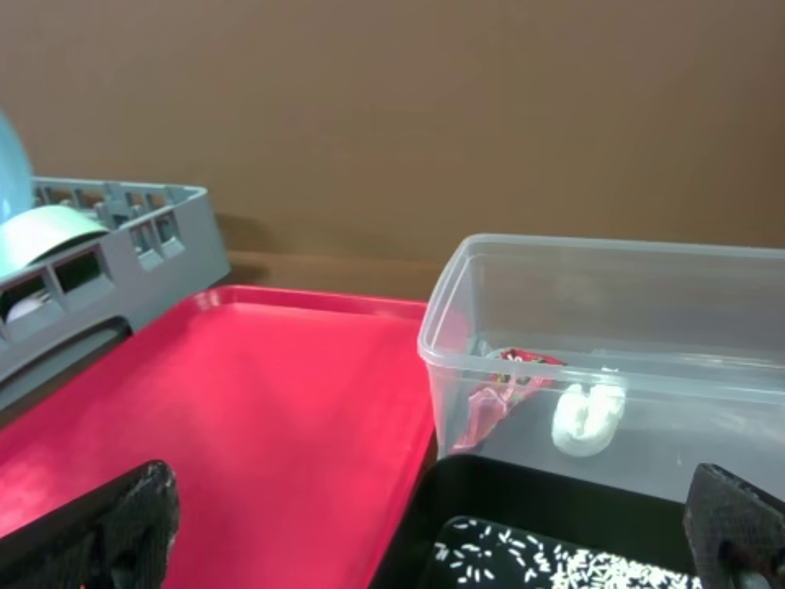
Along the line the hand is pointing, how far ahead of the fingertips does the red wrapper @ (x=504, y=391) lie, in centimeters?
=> 16.3 cm along the approach axis.
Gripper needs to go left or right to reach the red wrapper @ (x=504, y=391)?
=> The red wrapper @ (x=504, y=391)? right.
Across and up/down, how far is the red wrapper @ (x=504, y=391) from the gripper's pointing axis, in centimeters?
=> You'd move 3.8 cm to the right and 9.4 cm down.
